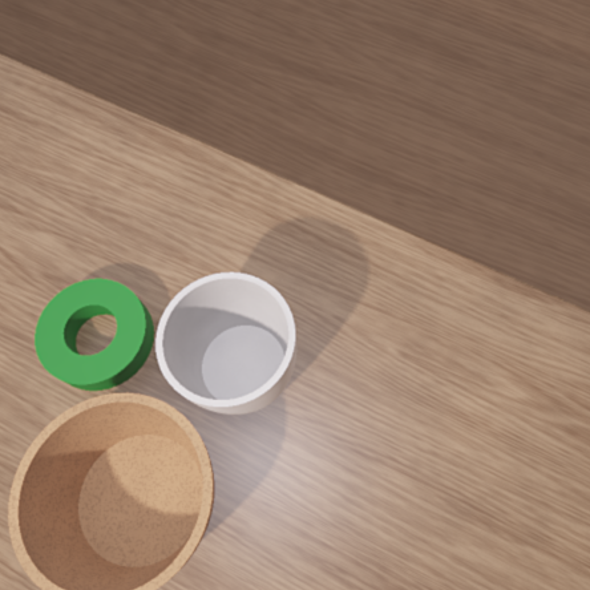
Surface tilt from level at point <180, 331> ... 86°
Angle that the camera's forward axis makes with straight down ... 21°
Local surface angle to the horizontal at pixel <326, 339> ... 0°
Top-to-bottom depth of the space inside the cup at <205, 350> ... 2.4 in
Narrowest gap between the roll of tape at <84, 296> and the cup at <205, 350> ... 1.1 in
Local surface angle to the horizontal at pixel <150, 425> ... 76°
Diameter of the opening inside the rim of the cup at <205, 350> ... 2.6 in
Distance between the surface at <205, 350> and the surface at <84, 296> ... 3.2 in
